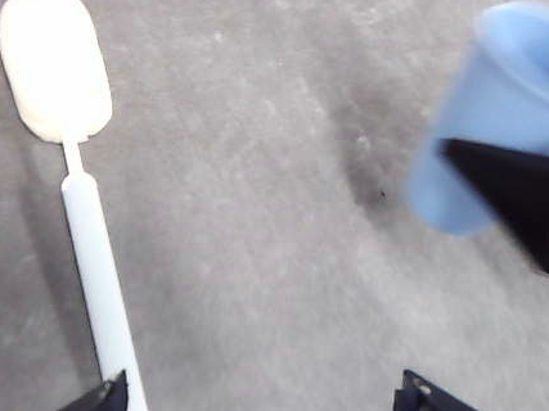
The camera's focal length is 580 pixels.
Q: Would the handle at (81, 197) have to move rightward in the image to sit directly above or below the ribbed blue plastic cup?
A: yes
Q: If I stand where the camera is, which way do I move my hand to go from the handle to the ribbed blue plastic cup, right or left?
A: right
